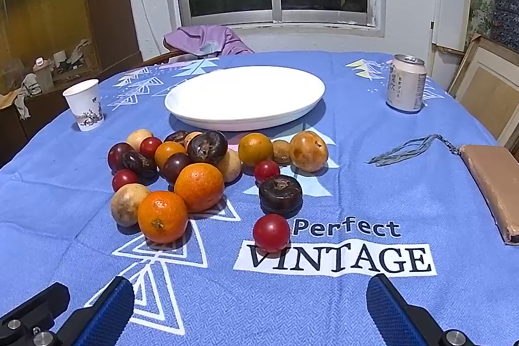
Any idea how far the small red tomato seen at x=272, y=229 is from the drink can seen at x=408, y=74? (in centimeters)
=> 35.2
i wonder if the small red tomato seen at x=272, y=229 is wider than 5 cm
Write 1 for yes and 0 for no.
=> 0
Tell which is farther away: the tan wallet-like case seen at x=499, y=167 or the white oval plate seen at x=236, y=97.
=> white oval plate
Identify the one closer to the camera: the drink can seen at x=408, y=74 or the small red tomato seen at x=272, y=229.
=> small red tomato
